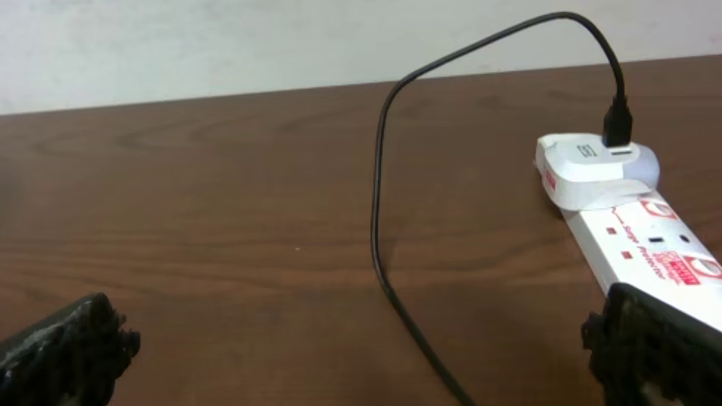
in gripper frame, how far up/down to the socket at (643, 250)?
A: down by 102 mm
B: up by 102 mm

A

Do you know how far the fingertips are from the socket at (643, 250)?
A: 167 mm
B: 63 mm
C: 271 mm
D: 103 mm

C

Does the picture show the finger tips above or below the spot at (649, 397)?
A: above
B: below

A

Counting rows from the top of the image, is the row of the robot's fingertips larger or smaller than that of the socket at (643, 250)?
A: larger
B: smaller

A

